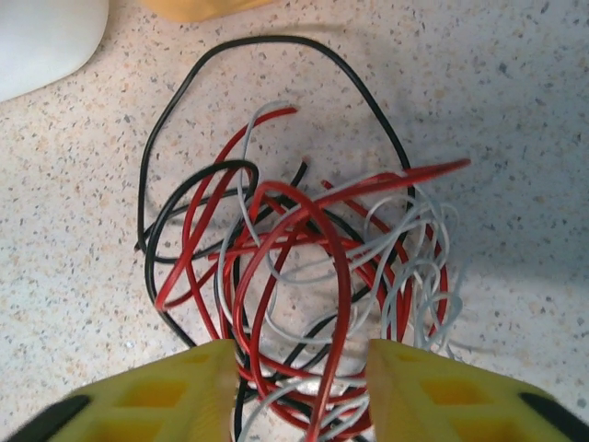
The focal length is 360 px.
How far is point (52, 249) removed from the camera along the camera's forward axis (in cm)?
21.5

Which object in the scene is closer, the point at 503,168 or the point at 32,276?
the point at 503,168

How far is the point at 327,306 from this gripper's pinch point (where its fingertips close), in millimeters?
82

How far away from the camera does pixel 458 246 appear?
158mm

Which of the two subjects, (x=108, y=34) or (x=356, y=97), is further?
(x=108, y=34)

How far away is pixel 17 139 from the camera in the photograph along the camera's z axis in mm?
220

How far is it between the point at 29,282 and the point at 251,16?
203mm

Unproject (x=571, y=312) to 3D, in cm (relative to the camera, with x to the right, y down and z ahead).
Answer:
(11.4, 3.6, 14.8)

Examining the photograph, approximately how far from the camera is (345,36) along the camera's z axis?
0.169 meters

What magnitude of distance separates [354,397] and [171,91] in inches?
6.97

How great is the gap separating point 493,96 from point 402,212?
0.206ft

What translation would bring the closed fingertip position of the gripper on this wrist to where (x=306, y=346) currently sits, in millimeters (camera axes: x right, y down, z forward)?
(4, 25, 82)

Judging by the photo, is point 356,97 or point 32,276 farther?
point 32,276

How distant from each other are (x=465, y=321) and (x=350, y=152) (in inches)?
3.62

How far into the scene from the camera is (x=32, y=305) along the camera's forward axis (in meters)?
0.219

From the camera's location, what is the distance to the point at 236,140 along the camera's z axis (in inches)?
7.16

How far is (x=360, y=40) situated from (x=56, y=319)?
0.755 feet

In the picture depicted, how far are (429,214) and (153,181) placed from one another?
0.470ft

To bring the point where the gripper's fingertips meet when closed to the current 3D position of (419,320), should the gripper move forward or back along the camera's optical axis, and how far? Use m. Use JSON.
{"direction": "forward", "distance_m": 0.060}

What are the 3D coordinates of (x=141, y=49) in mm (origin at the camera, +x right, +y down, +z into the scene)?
(-85, -97, 197)

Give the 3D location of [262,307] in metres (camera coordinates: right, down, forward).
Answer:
(-0.014, 0.035, 0.153)

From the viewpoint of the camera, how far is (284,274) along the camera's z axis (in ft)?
0.582

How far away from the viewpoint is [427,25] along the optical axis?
160 mm

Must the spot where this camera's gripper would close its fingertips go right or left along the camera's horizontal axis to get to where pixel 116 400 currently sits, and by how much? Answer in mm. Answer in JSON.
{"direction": "left", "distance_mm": 33}

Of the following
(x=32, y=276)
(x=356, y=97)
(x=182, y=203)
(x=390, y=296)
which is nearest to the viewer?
(x=390, y=296)

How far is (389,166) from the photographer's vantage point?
16.5cm

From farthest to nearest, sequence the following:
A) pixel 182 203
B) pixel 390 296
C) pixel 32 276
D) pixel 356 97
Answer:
pixel 32 276
pixel 182 203
pixel 356 97
pixel 390 296
